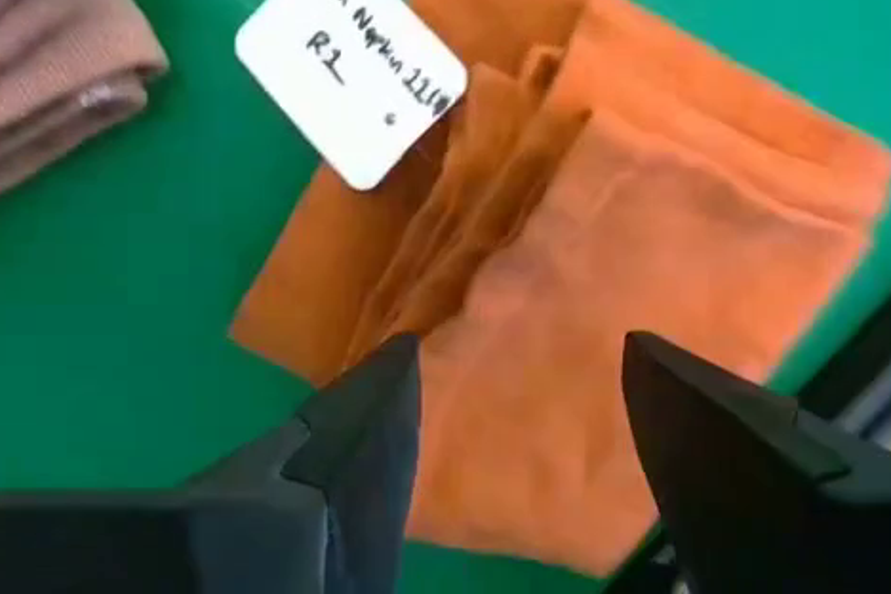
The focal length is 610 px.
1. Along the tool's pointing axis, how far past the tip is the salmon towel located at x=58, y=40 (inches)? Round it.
2in.
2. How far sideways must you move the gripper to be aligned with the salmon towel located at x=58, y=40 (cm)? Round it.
Left: 10cm.
